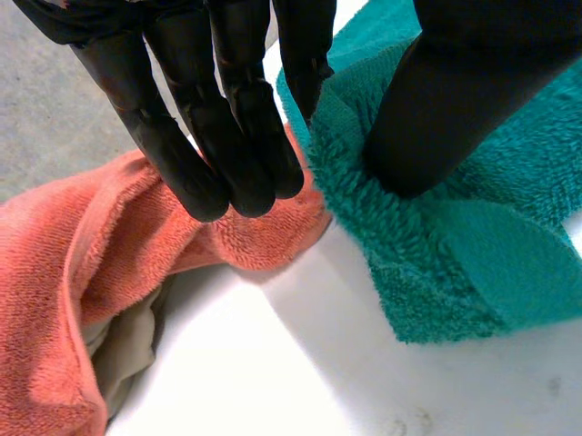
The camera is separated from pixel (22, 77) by 489 mm.
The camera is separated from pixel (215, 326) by 220 mm.
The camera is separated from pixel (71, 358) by 191 mm.
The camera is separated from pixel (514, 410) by 106 mm.
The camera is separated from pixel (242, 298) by 220 mm.
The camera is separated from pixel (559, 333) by 112 mm.
